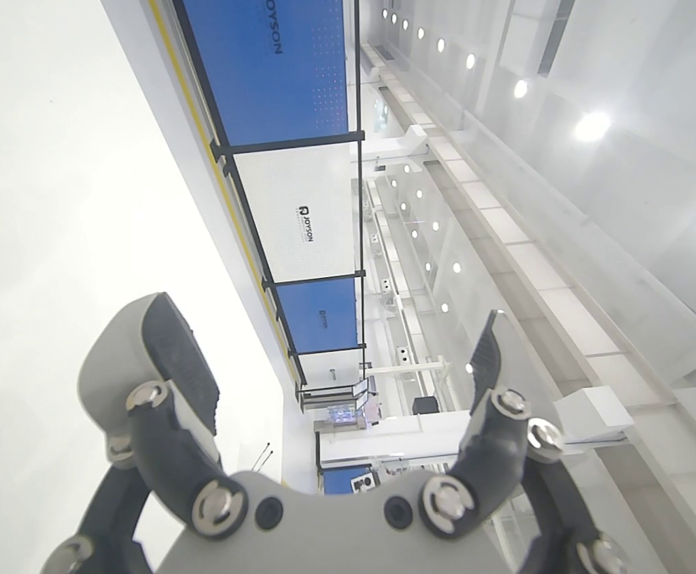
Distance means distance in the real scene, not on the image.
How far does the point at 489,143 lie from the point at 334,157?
4070mm

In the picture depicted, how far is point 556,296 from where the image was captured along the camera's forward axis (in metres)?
3.677

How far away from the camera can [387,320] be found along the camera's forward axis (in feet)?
19.627

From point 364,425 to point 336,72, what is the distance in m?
4.416

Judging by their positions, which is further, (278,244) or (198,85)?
(278,244)

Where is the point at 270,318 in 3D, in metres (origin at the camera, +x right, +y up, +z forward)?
(-0.726, -0.295, 2.816)

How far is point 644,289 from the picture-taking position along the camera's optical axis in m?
2.994

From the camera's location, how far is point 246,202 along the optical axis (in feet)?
6.816

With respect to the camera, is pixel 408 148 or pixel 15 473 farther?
pixel 408 148

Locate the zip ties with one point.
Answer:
(260, 461)

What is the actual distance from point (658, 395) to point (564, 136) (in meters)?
2.884

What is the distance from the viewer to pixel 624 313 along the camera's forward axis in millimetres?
3182

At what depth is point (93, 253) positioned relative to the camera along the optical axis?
0.251m

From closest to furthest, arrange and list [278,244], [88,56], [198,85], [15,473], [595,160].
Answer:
1. [15,473]
2. [88,56]
3. [198,85]
4. [278,244]
5. [595,160]

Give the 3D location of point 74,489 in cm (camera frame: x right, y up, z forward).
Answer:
(-20.9, -15.4, 21.6)

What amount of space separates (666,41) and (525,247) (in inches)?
88.27

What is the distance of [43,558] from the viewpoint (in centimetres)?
18.4

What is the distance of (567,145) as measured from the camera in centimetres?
367.0
